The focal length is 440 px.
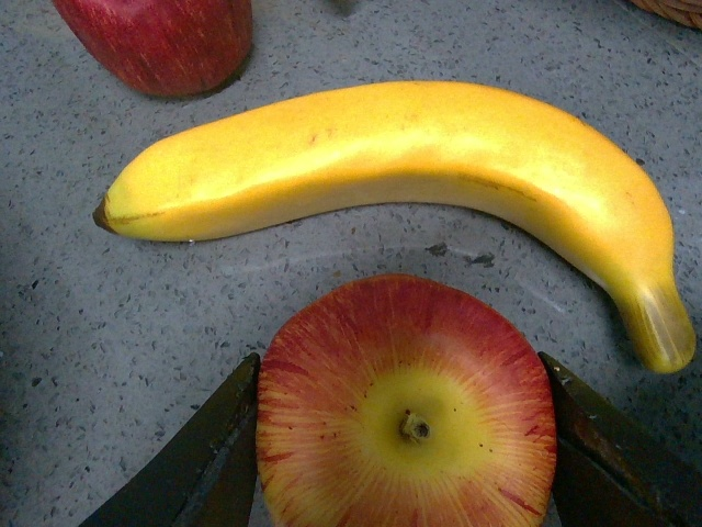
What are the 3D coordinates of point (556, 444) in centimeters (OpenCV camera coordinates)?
(3.8, 3.2, 8.0)

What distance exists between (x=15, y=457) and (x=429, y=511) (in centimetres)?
13.8

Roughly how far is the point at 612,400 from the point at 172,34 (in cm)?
19.3

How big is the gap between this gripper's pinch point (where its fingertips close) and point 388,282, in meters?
0.023

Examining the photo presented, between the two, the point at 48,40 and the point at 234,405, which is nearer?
the point at 234,405

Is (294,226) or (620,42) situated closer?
(294,226)

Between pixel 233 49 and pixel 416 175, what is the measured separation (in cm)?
9.4

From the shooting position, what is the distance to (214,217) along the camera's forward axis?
140mm

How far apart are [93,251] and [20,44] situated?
0.117m

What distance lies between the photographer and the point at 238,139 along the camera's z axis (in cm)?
13.6

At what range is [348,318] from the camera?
0.084 m

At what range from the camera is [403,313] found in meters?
0.084

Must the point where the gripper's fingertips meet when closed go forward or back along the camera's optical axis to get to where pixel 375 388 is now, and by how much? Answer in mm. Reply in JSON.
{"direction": "back", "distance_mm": 22}

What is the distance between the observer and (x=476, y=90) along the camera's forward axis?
0.453 ft

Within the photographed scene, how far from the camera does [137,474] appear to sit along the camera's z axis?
0.211 ft

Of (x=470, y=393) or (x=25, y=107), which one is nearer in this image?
(x=470, y=393)

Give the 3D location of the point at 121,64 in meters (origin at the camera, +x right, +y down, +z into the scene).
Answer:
(-0.085, -0.076, 0.161)

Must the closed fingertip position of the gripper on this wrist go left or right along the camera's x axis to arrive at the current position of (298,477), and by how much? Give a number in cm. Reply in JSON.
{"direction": "left", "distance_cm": 1.8}

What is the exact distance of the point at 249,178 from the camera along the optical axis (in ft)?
0.439

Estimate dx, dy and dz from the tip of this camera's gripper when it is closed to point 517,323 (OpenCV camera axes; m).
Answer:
(0.048, -0.003, 0.048)

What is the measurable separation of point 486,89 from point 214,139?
0.289 feet

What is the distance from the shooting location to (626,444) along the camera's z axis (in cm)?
6.8

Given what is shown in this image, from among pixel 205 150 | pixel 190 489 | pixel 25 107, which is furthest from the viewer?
pixel 25 107

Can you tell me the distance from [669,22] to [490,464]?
0.225 m

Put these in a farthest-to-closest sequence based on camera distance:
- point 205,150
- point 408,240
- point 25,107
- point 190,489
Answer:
point 25,107, point 408,240, point 205,150, point 190,489

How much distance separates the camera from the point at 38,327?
0.152 m

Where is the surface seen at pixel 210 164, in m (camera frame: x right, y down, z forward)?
(-0.043, -0.033, 0.135)
